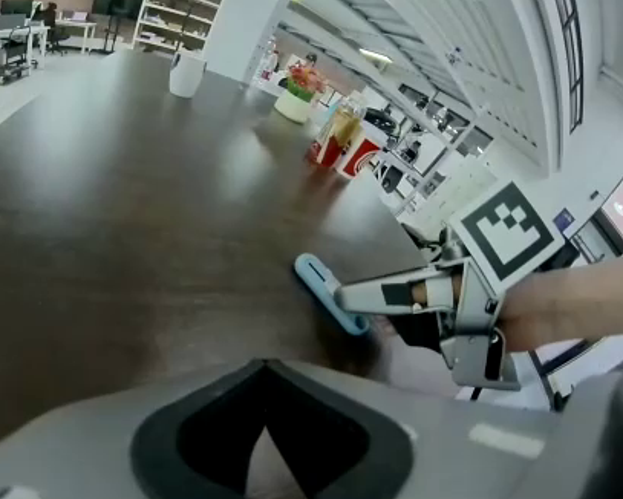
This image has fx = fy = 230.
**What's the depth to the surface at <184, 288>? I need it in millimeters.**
Approximately 162 millimeters.

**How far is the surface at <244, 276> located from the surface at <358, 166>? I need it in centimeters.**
Approximately 45.9 centimeters.

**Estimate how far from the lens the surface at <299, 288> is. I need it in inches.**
Approximately 9.3 inches.

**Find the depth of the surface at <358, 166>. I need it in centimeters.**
Approximately 55.9 centimeters.

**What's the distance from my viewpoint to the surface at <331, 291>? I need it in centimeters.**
Approximately 24.3 centimeters.

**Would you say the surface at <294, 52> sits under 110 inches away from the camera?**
No.

